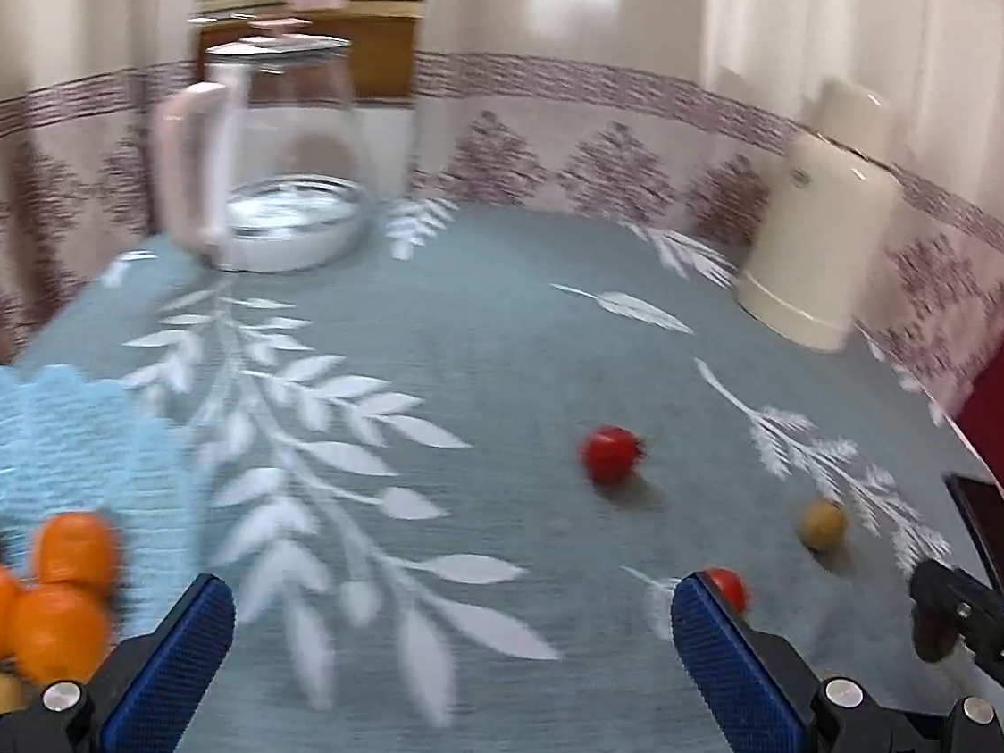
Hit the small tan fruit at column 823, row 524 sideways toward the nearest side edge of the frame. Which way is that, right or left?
right
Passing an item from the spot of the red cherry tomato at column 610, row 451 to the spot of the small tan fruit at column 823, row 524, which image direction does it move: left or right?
right
